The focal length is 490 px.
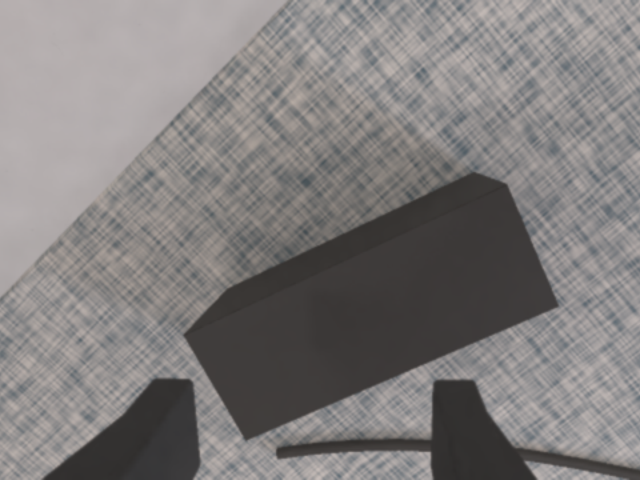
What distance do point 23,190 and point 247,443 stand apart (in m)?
0.964

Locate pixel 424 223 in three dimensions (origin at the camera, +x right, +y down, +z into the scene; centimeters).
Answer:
(3.0, -0.5, 13.7)

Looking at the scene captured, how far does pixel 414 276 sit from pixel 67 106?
3.214 feet

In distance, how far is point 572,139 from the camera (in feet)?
0.563

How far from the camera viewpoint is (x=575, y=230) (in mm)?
178

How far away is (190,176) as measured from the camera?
0.190 metres

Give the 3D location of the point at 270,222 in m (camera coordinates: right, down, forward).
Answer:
(-0.019, -0.007, 0.190)

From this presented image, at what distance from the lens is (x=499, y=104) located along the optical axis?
172 mm

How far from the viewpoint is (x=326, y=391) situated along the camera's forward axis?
0.497 ft

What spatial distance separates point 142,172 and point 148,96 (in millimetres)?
811

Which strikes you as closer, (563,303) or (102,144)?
(563,303)

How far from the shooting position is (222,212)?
0.192m

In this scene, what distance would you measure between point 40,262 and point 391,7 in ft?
0.544

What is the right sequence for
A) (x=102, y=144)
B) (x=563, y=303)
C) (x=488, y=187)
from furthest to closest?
(x=102, y=144), (x=563, y=303), (x=488, y=187)

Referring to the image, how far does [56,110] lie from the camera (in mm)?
951

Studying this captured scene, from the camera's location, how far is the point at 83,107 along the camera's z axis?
0.945 m

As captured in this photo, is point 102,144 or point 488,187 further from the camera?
point 102,144
